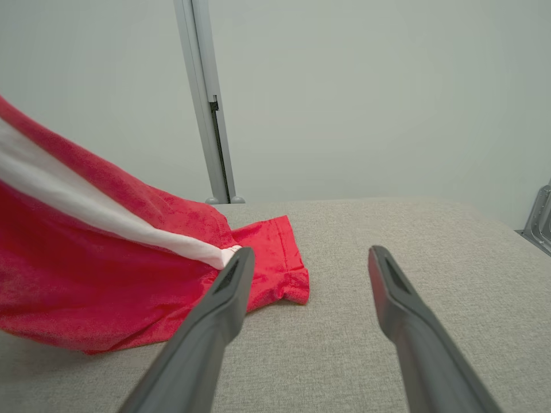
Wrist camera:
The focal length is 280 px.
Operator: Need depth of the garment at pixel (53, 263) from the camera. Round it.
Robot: Approx. 20 cm.
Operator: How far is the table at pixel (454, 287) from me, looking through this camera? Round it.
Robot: Approx. 26 cm.
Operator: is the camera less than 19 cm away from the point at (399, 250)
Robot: Nope.
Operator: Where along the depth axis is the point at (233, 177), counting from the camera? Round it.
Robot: Approx. 83 cm.
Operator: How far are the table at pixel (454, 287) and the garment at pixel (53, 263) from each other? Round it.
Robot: Approx. 34 cm.
